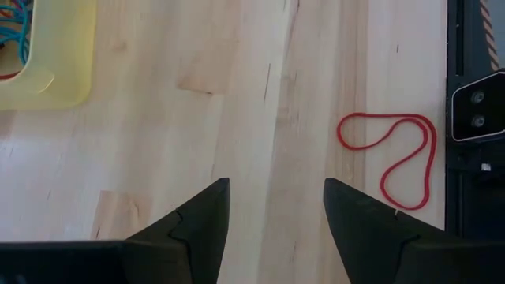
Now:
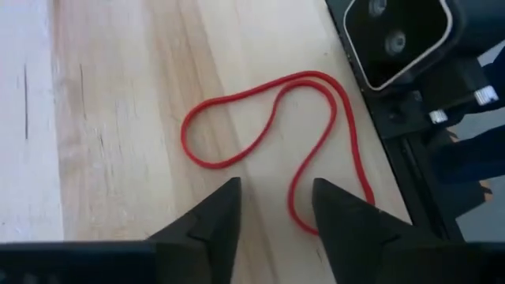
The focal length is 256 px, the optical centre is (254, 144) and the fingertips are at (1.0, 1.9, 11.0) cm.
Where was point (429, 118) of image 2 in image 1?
[480, 166]
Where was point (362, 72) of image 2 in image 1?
[451, 128]
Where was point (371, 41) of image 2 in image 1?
[464, 114]
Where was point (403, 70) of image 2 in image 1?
[476, 137]
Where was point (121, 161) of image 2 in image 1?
[305, 129]
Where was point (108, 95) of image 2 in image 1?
[306, 91]
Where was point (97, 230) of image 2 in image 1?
[286, 156]
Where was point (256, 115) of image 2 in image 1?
[380, 128]
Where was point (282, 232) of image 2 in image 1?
[373, 194]
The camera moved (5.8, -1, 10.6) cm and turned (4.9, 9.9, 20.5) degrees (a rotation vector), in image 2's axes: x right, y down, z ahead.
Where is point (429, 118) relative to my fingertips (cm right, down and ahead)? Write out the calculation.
Match in image 1: (480, 166)
Lens distortion: small, but the point shifts too little to triangulate reliably
Estimated depth ≈ 10.4 cm
Right of the camera = (x - centre x) × depth / focal length = (429 - 254) × 10.4 / 256 = 7.1 cm
Down from the camera = (y - centre y) × depth / focal length = (118 - 144) × 10.4 / 256 = -1.1 cm
Offset = (right, down, depth) - fingertips = (7.1, -1.1, 10.4) - (1.0, 1.9, 11.0) = (6.1, -3.0, -0.6) cm
Between the fingers? no
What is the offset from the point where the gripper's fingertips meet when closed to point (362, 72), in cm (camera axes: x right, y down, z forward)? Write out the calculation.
Match in image 1: (451, 128)
Lens distortion: small, but the point shifts too little to triangulate reliably
Estimated depth ≈ 11.5 cm
Right of the camera = (x - centre x) × depth / focal length = (362 - 254) × 11.5 / 256 = 4.9 cm
Down from the camera = (y - centre y) × depth / focal length = (72 - 144) × 11.5 / 256 = -3.2 cm
Offset = (right, down, depth) - fingertips = (4.9, -3.2, 11.5) - (1.0, 1.9, 11.0) = (3.9, -5.1, 0.5) cm
Between the fingers? no
